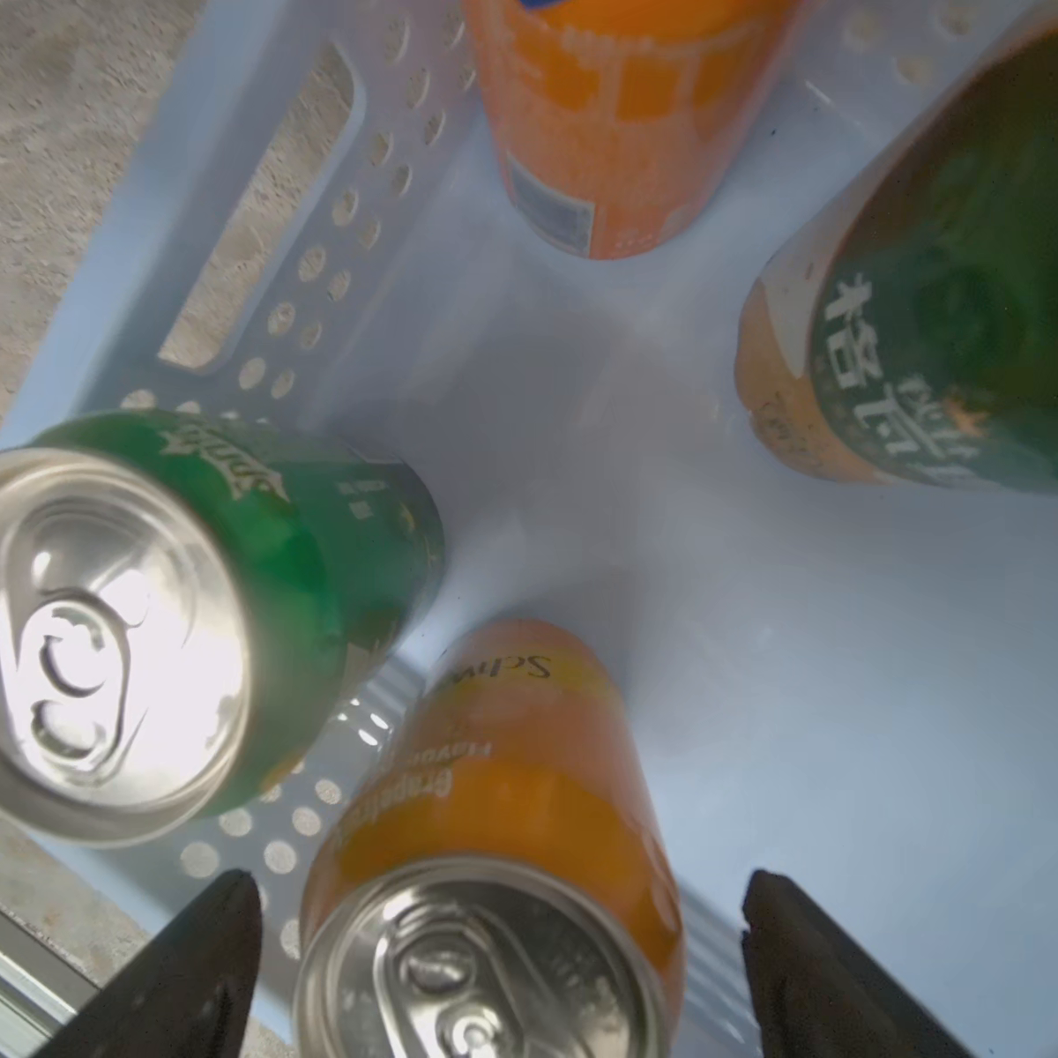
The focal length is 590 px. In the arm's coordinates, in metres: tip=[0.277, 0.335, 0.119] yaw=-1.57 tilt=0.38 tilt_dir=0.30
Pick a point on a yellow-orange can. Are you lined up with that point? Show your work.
Yellow-orange can: at (622, 85)
Where the gripper would land: (505, 896)
Offset right in the picture ~ 0.016 m
Offset up in the picture ~ 0.118 m
Picture right, in the arm's axes = (cos(yaw), sin(yaw)) = (cos(-1.57), sin(-1.57)) = (0.001, -1.000)
Picture up, in the arm's axes = (-sin(yaw), cos(yaw)) = (1.000, 0.001)
Move = offset right * picture right + offset up * picture up = 0.016 * (0.001, -1.000) + 0.118 * (1.000, 0.001) = (0.118, -0.016) m
Goal = tip + move = (0.277, 0.335) + (0.118, -0.016) = (0.395, 0.319) m
Length of the move = sqrt(0.118**2 + (-0.016)**2) = 0.119 m
Lined up (within 0.02 m)? 0.119 >= 0.02, so no
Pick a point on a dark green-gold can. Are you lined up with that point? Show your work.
Dark green-gold can: at (164, 578)
Where the gripper would land: (505, 896)
Offset right in the picture ~ -0.046 m
Offset up in the picture ~ 0.049 m
Picture right, in the arm's axes = (cos(yaw), sin(yaw)) = (cos(-1.57), sin(-1.57)) = (0.001, -1.000)
Picture up, in the arm's axes = (-sin(yaw), cos(yaw)) = (1.000, 0.001)
Move = offset right * picture right + offset up * picture up = -0.046 * (0.001, -1.000) + 0.049 * (1.000, 0.001) = (0.049, 0.046) m
Goal = tip + move = (0.277, 0.335) + (0.049, 0.046) = (0.326, 0.381) m
Length of the move = sqrt(0.049**2 + 0.046**2) = 0.067 m
Lined up (within 0.02 m)? 0.067 >= 0.02, so no
